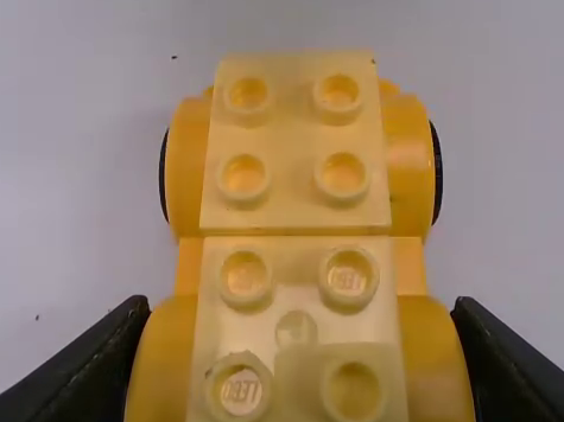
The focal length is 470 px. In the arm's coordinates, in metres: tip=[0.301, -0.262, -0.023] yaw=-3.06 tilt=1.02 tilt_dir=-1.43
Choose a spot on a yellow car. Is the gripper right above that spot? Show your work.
Yellow car: pixel (295, 138)
Spot straight below the gripper: (296, 324)
Offset right in the picture ≈ 0.003 m
Offset up in the picture ≈ 0.027 m
Picture right, in the arm's axes = (cos(yaw), sin(yaw)) = (cos(-3.06), sin(-3.06)) = (-0.997, -0.082)
Picture up, in the arm's axes = (-sin(yaw), cos(yaw)) = (0.082, -0.997)
Move = offset right × picture right + offset up × picture up = 0.003 × (-0.997, -0.082) + 0.027 × (0.082, -0.997) = (-0.001, -0.027) m
Target = tip + move = (0.301, -0.262) + (-0.001, -0.027) = (0.300, -0.289) m
Length of the move = √((-0.001)² + (-0.027)²) = 0.027 m
Lined up (within 0.02 m)? 0.027 ≥ 0.02, so no
